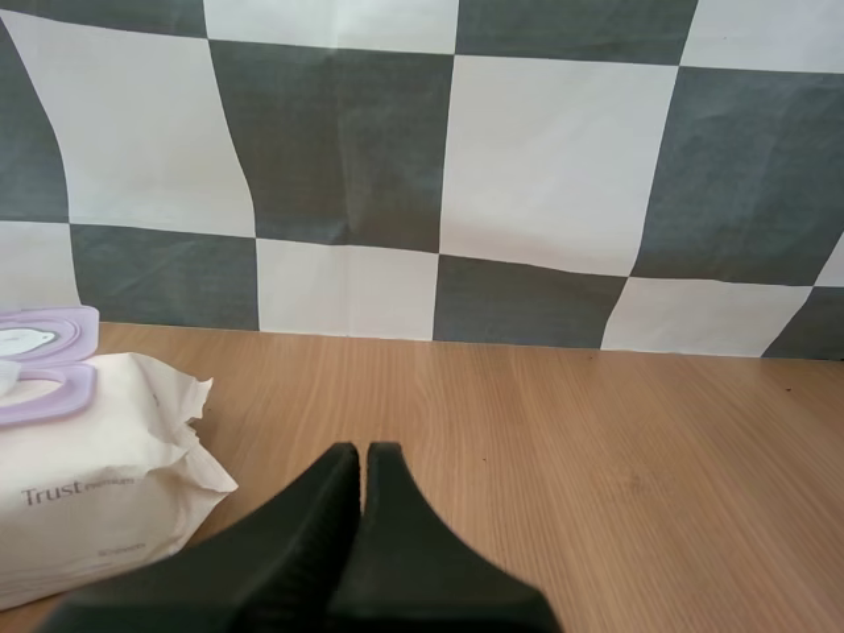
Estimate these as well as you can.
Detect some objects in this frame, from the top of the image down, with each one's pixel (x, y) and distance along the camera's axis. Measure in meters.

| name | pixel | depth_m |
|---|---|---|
| black and white checkered cloth | [607, 174] | 0.378 |
| white wet wipes pack | [119, 484] | 0.220 |

